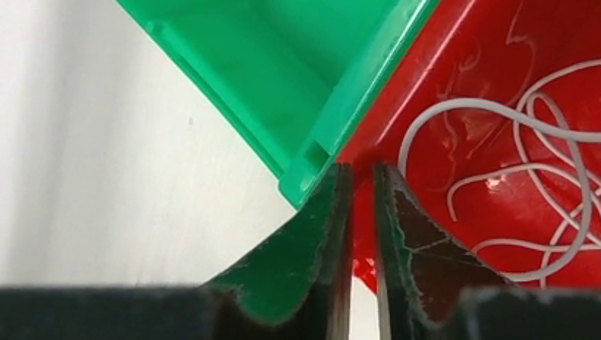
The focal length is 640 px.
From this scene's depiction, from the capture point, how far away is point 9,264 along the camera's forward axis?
0.485m

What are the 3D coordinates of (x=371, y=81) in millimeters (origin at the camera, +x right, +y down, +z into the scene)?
(18, -22, 157)

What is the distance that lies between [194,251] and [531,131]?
0.639 ft

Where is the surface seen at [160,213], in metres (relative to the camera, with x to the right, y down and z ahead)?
(-0.073, 0.022, 0.351)

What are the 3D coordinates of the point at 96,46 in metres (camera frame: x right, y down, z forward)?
(-0.113, -0.070, 0.361)

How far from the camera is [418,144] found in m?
0.166

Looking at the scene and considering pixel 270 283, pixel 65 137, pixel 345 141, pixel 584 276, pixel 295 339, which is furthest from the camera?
pixel 65 137

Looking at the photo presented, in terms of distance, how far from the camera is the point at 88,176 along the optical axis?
392 millimetres

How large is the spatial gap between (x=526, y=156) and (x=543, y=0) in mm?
70

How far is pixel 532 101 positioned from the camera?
0.648 feet

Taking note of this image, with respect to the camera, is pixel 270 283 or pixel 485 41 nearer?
pixel 270 283

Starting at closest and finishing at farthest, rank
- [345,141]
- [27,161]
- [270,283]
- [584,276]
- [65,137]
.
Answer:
[270,283]
[345,141]
[584,276]
[65,137]
[27,161]

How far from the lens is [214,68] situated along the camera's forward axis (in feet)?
0.800

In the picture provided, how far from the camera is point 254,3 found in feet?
0.892

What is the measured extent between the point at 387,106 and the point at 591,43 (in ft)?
0.261

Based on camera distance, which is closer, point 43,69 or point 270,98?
point 270,98

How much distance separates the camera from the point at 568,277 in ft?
0.680

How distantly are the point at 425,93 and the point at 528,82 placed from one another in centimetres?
5.8

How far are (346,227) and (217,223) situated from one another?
225mm

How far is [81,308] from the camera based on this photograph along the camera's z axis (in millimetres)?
36

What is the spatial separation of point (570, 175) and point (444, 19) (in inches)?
3.54

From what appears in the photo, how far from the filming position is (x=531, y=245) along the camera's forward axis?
0.691 ft

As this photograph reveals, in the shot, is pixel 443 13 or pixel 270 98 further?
pixel 270 98
